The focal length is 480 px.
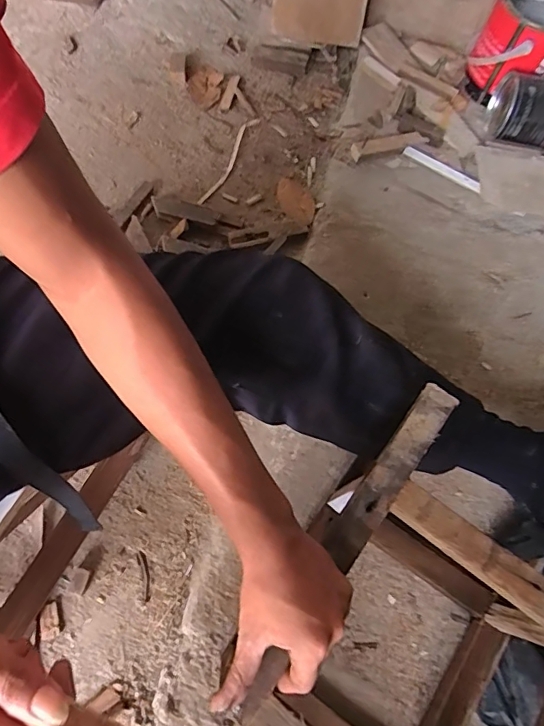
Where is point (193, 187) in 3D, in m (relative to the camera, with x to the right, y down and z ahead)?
(-0.140, -0.310, 0.851)

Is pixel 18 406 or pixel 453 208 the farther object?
pixel 453 208

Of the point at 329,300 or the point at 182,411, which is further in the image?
the point at 329,300

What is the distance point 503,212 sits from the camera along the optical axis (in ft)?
2.803

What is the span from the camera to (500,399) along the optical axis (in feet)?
2.388

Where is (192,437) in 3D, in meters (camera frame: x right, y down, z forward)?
(-0.058, 0.055, 0.349)

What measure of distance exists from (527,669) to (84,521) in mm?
522

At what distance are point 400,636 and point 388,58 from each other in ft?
3.283

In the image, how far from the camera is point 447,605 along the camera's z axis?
2.003ft

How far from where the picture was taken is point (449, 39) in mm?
962

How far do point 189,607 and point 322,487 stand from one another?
226mm

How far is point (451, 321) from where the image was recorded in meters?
0.760

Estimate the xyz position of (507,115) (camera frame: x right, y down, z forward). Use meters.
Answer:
(0.420, -0.442, 0.876)

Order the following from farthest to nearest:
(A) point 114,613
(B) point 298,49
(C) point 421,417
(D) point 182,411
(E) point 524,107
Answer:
(B) point 298,49, (E) point 524,107, (A) point 114,613, (C) point 421,417, (D) point 182,411

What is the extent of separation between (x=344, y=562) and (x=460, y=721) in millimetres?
296

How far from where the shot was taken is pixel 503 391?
0.733 metres

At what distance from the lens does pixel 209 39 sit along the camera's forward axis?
1.005m

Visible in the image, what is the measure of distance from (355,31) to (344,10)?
42 millimetres

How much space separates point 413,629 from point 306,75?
3.183ft

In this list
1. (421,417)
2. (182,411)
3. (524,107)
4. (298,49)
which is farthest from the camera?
(298,49)

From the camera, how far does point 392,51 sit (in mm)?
968

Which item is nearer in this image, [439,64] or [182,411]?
[182,411]

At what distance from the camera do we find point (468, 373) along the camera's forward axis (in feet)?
2.396
